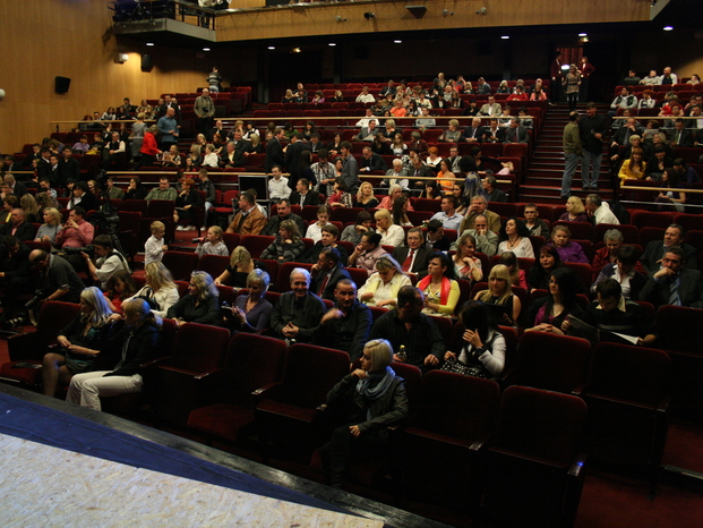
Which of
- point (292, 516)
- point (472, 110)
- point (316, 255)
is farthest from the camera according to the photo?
point (472, 110)

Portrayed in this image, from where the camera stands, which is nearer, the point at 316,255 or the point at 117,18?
the point at 316,255

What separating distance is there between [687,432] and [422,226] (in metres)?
2.99

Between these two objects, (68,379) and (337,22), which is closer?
(68,379)

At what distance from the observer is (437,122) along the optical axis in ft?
34.3

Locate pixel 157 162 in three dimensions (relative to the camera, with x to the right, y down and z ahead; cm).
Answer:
(-334, -175, 1027)

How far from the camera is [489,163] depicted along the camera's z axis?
8.10m

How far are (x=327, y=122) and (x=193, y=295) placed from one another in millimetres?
7830

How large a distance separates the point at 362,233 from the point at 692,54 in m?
12.4

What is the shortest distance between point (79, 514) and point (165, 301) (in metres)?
3.08

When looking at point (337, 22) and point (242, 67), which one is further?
point (242, 67)

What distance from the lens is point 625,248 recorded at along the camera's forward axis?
4.09m

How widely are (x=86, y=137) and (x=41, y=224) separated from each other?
6.13m

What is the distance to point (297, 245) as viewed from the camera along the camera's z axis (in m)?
5.31

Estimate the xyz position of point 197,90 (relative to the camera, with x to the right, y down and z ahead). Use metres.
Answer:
(-4.12, -4.65, 15.94)

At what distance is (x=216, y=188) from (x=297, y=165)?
163cm

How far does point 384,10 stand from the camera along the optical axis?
45.6ft

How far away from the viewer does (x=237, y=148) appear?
9623 mm

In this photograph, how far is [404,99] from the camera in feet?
37.2

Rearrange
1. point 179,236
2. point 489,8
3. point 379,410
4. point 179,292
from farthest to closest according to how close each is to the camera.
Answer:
point 489,8
point 179,236
point 179,292
point 379,410

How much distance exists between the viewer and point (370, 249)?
486 cm

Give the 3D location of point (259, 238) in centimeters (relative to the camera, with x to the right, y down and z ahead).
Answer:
(-87, -24, 567)

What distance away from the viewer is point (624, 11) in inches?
478
